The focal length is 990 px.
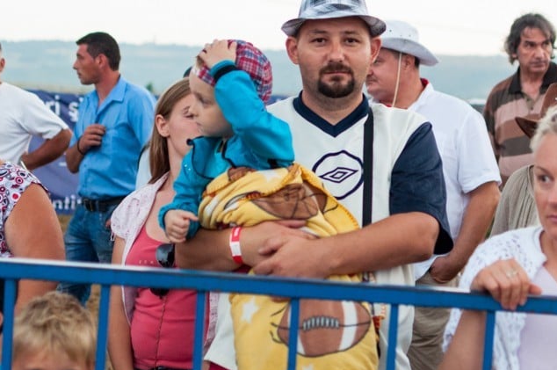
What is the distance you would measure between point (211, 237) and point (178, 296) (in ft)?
2.22

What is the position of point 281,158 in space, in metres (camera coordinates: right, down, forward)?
(0.01, -0.07, 2.72)

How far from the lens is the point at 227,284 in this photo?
7.79ft

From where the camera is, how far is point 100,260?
665 centimetres

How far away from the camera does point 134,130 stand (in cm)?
693

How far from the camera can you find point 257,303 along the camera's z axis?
8.60 feet

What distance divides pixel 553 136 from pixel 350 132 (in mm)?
647

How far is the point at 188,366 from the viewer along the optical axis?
3.33 meters

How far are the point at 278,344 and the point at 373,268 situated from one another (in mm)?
360

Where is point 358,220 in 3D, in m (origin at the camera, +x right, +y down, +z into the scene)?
(0.23, 0.10, 2.88)

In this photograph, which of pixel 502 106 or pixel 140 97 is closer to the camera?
pixel 502 106

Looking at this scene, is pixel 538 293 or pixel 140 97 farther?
pixel 140 97

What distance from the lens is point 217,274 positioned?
238 centimetres

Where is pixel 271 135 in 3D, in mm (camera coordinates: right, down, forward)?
(-20, -134, 2693)

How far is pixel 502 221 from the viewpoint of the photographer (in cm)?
415

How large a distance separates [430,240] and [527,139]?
286 cm

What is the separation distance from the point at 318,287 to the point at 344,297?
69 millimetres

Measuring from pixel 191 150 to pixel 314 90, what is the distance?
42cm

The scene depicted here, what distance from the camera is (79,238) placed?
677 centimetres

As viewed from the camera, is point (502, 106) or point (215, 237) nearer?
point (215, 237)

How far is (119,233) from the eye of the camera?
11.9 ft

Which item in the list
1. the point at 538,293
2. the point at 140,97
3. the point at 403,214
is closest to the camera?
the point at 538,293

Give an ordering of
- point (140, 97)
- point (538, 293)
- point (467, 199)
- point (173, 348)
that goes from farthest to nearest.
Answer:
1. point (140, 97)
2. point (467, 199)
3. point (173, 348)
4. point (538, 293)
